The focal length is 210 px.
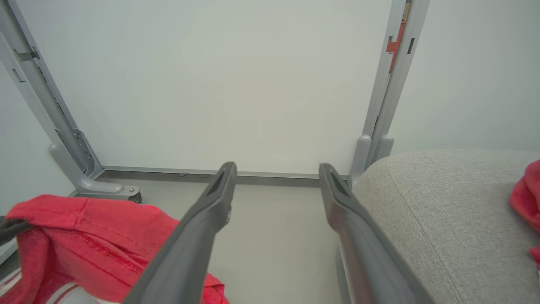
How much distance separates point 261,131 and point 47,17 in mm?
660

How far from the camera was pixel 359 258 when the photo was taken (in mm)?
63

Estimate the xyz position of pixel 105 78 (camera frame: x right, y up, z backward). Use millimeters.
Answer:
(-483, 216, -594)

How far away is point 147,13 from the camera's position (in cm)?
49.5

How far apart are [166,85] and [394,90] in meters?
0.640

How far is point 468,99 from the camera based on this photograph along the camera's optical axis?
54.3cm

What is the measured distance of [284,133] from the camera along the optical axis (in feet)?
2.121

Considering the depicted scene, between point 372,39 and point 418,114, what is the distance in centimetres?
25.9

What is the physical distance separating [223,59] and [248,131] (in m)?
0.219

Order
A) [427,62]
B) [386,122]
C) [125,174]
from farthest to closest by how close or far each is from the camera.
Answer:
[125,174], [386,122], [427,62]

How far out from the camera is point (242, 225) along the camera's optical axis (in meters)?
0.645

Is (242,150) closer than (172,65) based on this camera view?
No

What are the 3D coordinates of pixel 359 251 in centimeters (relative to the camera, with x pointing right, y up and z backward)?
(2.8, -3.2, -6.4)

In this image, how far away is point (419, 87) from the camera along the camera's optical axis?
541 mm

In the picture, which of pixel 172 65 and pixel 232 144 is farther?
pixel 232 144

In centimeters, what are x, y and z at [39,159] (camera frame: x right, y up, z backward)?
(-65.2, -2.2, -55.5)

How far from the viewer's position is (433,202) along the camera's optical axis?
264 mm

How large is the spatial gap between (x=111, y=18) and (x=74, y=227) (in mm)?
575

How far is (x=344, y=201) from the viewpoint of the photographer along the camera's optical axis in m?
0.082

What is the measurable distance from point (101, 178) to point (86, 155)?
14.1 centimetres

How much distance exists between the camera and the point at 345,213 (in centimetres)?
7.8

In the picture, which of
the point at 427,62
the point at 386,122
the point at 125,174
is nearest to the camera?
the point at 427,62

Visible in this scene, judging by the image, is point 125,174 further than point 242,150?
Yes
